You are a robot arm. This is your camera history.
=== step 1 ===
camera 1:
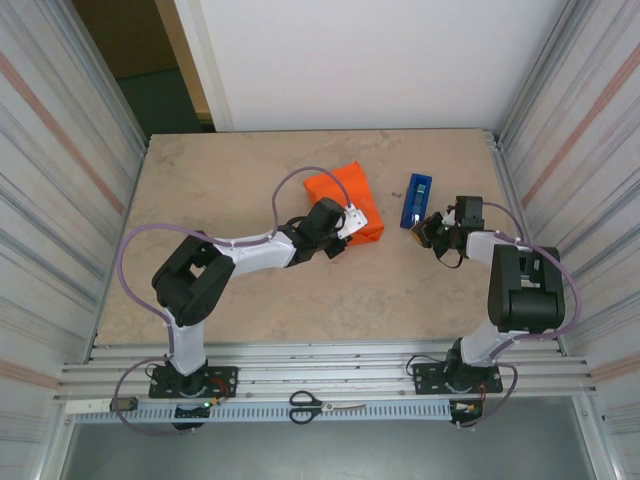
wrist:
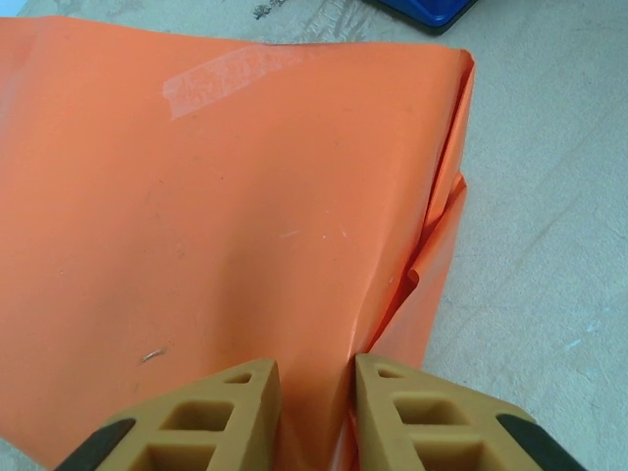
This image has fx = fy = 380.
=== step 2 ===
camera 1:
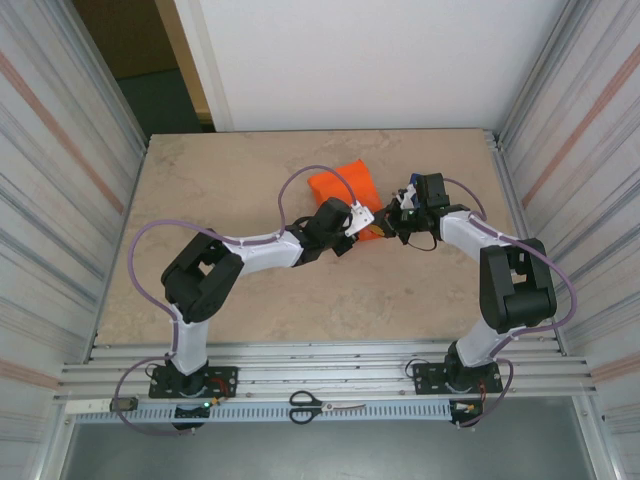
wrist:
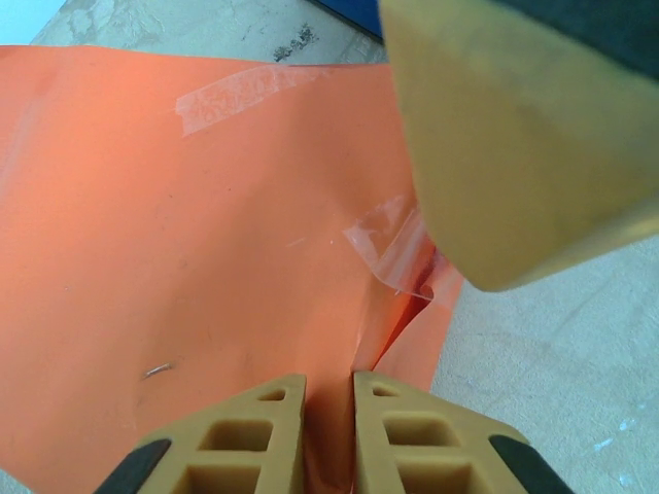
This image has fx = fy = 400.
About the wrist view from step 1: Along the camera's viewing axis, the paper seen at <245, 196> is 4.1 in out.
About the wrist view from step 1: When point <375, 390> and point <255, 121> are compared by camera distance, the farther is point <255, 121>.
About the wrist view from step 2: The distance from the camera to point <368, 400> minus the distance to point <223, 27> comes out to -6.8 in.
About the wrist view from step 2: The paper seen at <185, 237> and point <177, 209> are 0.5 in apart.
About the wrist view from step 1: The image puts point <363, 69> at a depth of 4.1 in.
